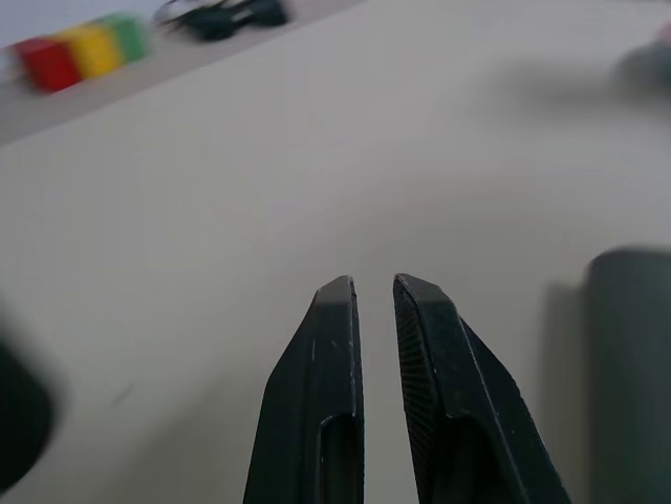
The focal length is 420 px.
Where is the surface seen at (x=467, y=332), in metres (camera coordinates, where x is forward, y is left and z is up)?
(0.072, -0.023, -0.014)

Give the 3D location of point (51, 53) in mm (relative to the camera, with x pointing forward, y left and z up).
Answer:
(435, 302, 213)

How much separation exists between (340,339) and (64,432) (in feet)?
0.511

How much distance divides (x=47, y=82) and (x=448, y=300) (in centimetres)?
53.0

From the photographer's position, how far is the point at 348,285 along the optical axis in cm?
8.8

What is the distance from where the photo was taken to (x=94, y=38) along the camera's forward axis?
0.465m

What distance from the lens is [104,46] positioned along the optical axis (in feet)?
1.566

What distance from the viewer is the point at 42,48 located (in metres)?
0.427

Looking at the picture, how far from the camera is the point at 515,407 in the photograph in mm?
61

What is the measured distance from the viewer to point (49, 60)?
436mm

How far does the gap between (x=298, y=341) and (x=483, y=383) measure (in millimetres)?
31

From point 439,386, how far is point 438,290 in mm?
26

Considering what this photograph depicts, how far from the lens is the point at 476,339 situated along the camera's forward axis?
0.071m

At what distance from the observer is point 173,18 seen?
62.8 centimetres

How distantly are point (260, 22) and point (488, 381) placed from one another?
0.624 metres

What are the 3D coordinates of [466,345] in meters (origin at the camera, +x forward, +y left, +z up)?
(0.069, -0.022, -0.015)

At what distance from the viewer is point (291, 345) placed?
0.073 m
